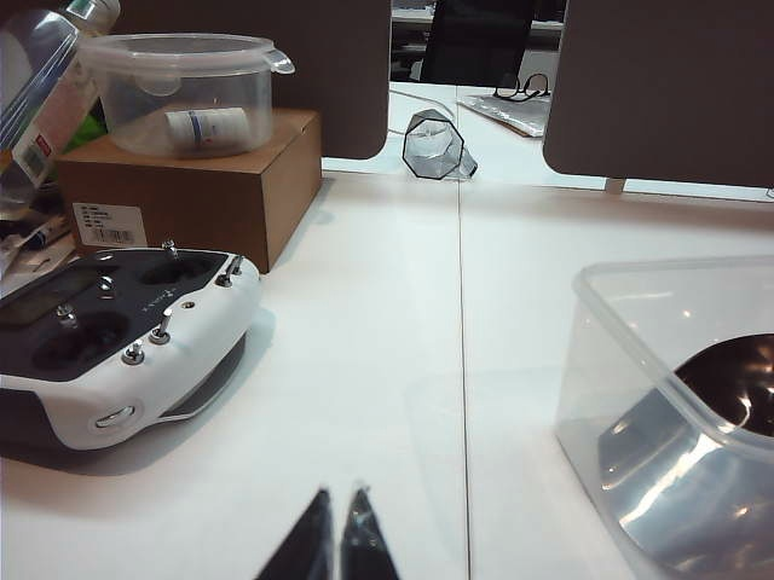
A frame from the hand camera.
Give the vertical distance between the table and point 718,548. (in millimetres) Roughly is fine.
26

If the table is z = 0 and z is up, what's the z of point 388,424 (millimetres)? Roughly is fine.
0

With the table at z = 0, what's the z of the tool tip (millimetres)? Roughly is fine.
157

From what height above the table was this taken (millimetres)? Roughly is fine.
237

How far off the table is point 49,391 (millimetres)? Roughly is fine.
59

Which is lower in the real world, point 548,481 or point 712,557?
point 548,481

